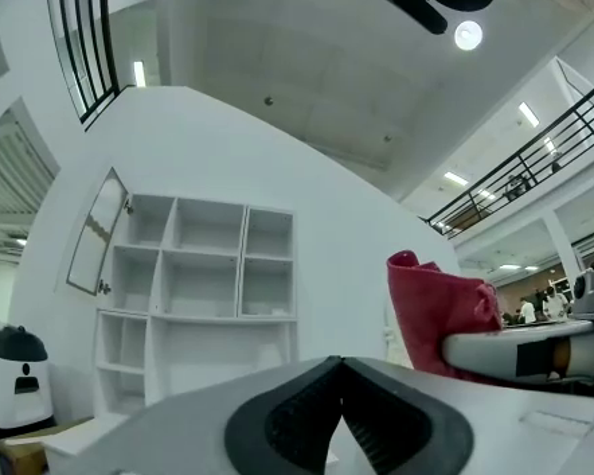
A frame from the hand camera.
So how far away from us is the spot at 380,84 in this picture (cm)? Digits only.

353.6

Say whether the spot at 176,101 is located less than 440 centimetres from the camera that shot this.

yes

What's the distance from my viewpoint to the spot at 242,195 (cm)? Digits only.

147.1

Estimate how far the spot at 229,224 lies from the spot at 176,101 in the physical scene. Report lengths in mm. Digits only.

1635

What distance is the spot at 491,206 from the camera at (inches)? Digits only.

112.3

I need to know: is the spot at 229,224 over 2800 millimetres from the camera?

no

